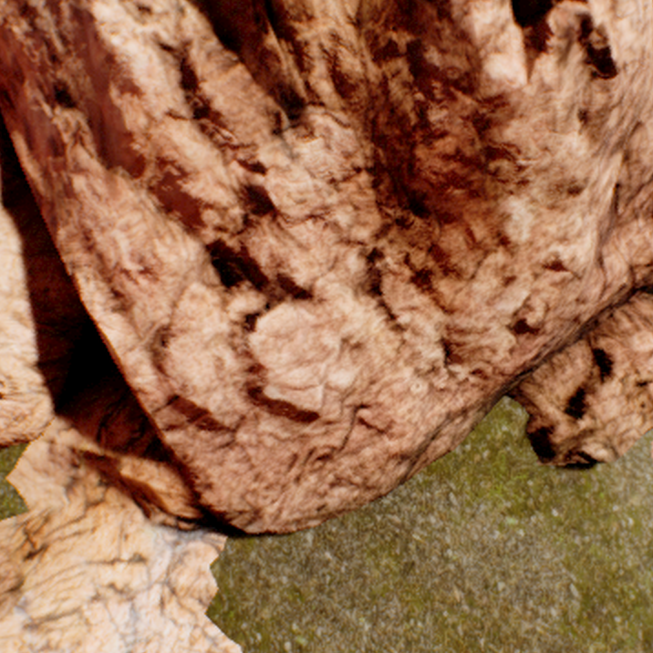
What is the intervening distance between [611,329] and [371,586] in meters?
3.84

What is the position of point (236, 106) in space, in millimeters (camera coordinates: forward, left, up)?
(4943, 670, 1743)

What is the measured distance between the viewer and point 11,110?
6559 millimetres

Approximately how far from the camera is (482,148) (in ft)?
14.0

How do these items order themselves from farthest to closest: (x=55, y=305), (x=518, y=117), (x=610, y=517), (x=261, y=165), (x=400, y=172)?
(x=55, y=305) → (x=610, y=517) → (x=261, y=165) → (x=400, y=172) → (x=518, y=117)

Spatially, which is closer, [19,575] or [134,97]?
[134,97]

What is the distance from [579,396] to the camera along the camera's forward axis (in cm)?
594

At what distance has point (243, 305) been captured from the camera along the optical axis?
5.36m

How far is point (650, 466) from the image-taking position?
6138 mm

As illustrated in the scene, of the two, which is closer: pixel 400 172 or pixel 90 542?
pixel 400 172

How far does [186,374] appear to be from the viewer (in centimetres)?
557

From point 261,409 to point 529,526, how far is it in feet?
10.2

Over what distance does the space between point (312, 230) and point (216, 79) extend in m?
1.38

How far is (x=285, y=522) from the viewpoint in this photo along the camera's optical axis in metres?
6.47

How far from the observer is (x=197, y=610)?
6.71 metres

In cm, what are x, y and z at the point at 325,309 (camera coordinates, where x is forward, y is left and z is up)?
(520, -3, 14)

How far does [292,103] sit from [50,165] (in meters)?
2.65

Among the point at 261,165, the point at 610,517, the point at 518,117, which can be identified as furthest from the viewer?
the point at 610,517

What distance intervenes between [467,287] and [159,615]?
483 cm

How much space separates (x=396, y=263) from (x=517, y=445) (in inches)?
103

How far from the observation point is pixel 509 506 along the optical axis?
6013 mm

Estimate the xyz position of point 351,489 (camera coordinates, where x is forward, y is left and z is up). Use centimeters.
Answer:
(624, -30, -176)

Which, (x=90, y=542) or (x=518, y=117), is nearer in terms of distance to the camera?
(x=518, y=117)
